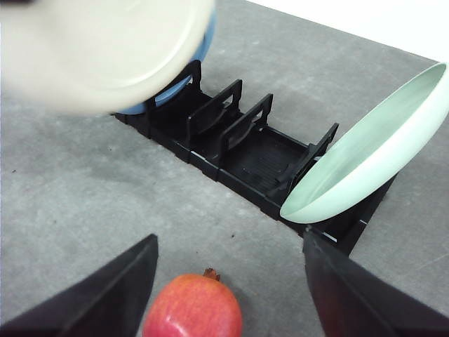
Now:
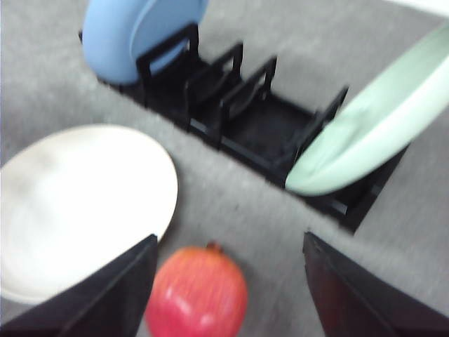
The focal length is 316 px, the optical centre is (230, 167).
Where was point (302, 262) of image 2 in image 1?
[294, 290]
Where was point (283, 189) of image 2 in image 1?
[278, 217]
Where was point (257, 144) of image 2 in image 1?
[253, 175]
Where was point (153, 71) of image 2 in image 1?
[158, 103]
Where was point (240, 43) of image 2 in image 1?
[240, 81]
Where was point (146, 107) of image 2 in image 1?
[149, 136]
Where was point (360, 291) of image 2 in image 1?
on the gripper
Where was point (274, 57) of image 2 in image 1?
[270, 95]
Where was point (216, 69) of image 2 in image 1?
[216, 103]
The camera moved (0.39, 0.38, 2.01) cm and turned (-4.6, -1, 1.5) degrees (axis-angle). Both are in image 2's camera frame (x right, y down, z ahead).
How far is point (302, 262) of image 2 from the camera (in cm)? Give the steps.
In image 1: (294, 290)
Lens distortion: small
Corrected for the turn = (294, 290) rotated by (4.6, 1, -1.5) degrees = (301, 260)
Disparity in y = 260 - 262 = -2 px, too small to triangulate
Depth by eye ≈ 30.4 cm
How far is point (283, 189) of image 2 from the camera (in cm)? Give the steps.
In image 1: (278, 217)
Lens distortion: small
Corrected for the turn = (278, 217) rotated by (4.6, 1, -1.5) degrees = (284, 190)
Disparity in x = 284 - 283 = 1 px, too small to triangulate
Depth by eye ≈ 34.9 cm
